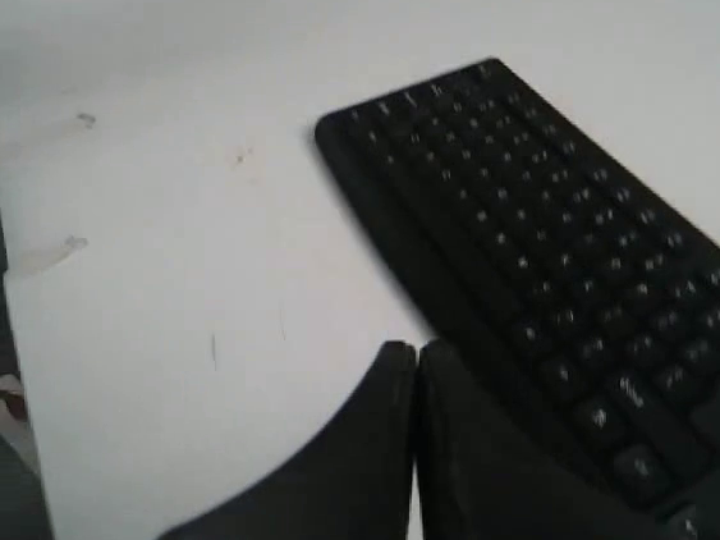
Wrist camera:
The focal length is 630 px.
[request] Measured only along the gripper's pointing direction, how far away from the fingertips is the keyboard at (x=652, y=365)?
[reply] Roughly 0.136 metres.
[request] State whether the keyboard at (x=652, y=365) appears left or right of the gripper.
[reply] The answer is right.
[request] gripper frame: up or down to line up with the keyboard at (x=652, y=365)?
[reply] Go down.
